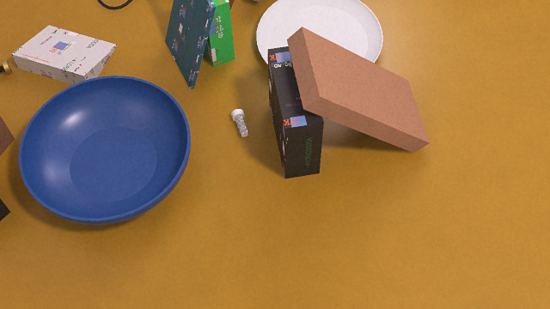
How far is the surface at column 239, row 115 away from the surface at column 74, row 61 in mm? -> 275
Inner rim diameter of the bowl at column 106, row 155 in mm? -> 226
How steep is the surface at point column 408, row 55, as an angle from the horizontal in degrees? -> 0
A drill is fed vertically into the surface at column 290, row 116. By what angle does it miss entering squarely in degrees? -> 0
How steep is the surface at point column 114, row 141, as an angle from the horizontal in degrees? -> 0
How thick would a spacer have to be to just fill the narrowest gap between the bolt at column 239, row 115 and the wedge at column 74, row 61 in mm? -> 227
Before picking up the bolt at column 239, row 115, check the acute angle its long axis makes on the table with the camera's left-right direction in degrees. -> 72
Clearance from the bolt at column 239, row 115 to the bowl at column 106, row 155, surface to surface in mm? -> 77
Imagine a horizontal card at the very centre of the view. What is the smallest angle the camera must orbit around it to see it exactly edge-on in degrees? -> 59
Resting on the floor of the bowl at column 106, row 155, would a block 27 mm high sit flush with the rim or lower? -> yes
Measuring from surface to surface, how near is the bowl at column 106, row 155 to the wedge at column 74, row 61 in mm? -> 34
